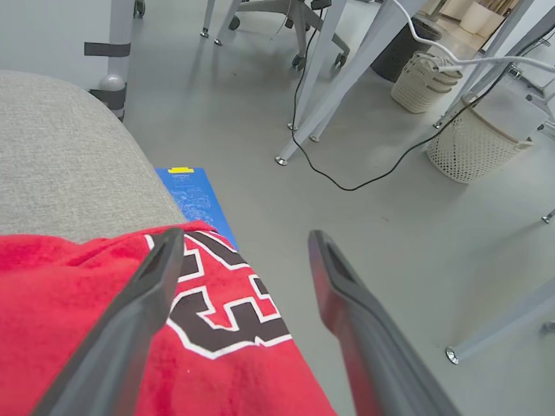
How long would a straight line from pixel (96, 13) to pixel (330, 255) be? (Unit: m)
0.485 m
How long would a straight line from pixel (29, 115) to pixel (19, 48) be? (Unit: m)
0.228 m
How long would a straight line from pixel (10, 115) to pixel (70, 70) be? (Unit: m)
0.265 m
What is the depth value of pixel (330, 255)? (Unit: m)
0.096 m
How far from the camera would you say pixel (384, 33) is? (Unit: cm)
71.4 cm
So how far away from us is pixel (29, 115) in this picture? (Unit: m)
0.235 m
